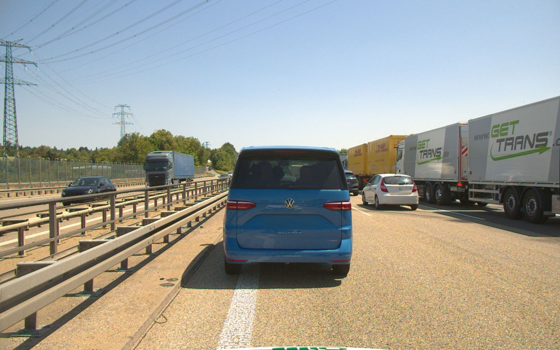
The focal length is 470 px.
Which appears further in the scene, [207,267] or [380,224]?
[380,224]

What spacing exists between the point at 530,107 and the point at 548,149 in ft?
5.41

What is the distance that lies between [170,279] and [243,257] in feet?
3.46

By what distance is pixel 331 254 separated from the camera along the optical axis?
629 centimetres

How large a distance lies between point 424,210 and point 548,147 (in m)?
6.04

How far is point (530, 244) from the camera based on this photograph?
411 inches

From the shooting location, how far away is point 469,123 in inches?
765

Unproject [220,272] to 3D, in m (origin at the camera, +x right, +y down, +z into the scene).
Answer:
(-0.96, 1.44, 7.07)

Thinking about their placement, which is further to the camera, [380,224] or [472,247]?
[380,224]

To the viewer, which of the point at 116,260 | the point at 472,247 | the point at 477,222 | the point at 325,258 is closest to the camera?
the point at 116,260

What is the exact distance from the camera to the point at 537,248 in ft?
32.3

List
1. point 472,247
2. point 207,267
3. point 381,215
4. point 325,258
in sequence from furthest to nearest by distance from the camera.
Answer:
point 381,215
point 472,247
point 207,267
point 325,258

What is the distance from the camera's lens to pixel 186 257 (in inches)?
312

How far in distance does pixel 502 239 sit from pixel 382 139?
24652 mm

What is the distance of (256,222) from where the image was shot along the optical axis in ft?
20.8

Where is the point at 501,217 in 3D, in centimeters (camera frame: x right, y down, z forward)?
(764, 151, 1657)

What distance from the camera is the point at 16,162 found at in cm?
4432

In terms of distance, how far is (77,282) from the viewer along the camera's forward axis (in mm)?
4217

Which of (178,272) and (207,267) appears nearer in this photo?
(178,272)

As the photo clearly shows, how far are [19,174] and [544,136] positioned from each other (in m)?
44.3

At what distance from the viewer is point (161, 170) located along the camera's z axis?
163 ft

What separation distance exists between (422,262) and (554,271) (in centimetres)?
201

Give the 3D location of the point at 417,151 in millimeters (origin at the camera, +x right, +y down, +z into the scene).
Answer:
(7434, -1122, 26376)
